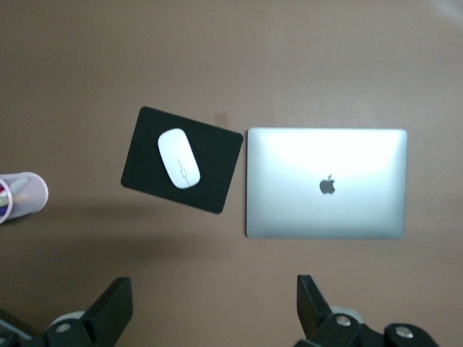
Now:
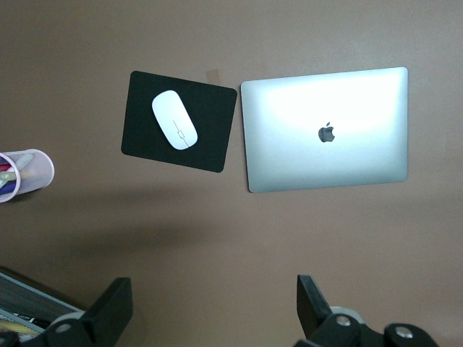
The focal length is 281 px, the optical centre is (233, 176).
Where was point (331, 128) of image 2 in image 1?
[332, 181]
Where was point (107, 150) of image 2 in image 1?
[106, 180]
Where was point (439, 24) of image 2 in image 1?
[437, 94]
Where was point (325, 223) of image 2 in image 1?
[320, 274]
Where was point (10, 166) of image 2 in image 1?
[3, 189]
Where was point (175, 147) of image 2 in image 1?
[176, 185]
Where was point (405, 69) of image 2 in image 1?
[405, 131]
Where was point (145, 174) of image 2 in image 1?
[142, 209]
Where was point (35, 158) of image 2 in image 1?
[29, 182]
